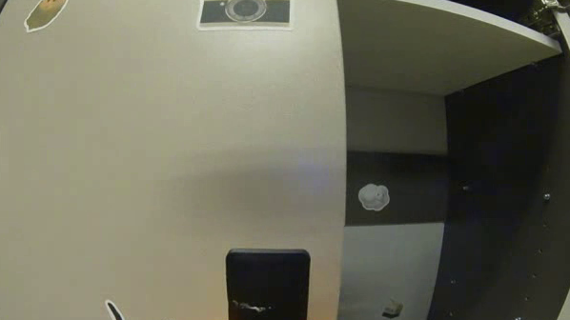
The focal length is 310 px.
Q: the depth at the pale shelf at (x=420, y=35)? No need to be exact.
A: 26 cm
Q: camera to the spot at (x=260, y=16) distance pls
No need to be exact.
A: 14 cm
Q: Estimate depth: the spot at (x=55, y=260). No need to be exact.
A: 13 cm
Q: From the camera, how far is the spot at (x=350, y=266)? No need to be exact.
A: 46 cm
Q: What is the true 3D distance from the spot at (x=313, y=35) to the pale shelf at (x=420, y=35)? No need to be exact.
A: 18 cm
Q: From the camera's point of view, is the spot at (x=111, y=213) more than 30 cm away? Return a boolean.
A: False
